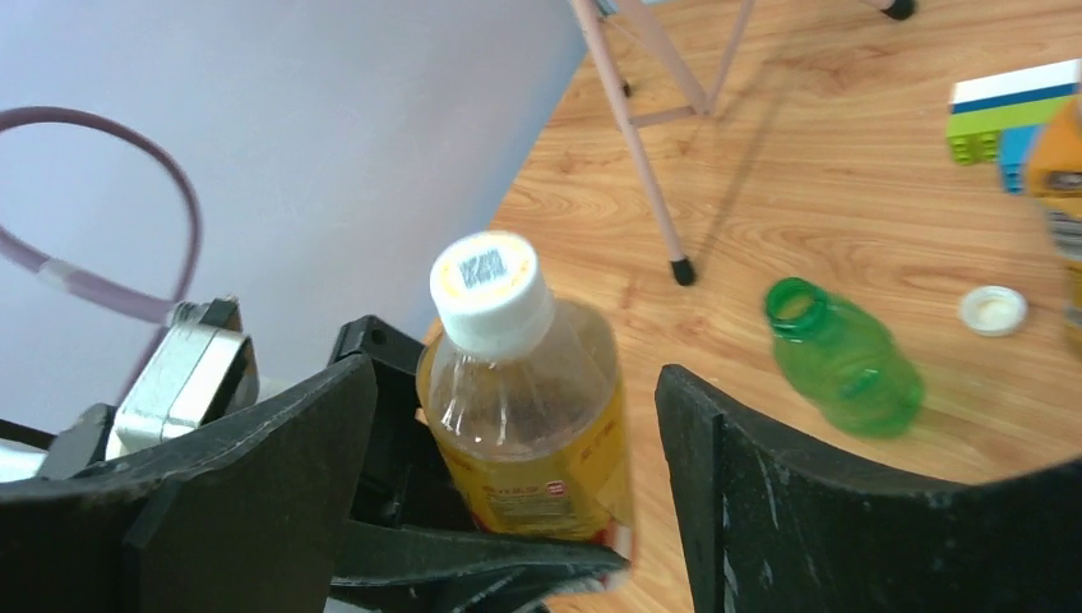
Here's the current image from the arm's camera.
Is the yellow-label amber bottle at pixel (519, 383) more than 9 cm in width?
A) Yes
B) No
B
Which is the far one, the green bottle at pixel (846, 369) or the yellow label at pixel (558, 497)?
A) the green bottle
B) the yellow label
A
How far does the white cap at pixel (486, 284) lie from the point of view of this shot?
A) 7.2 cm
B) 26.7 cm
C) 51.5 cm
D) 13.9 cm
D
